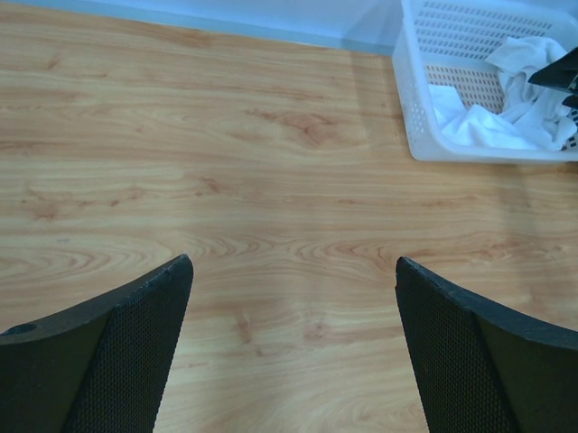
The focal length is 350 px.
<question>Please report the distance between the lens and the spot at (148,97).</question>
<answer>454mm</answer>
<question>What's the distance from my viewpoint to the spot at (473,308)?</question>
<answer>90mm</answer>
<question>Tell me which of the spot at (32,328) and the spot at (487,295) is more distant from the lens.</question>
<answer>The spot at (487,295)</answer>
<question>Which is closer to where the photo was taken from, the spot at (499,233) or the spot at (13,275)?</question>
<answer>The spot at (13,275)</answer>
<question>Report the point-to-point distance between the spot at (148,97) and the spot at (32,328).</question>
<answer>442mm</answer>
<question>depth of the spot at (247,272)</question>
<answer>425mm</answer>
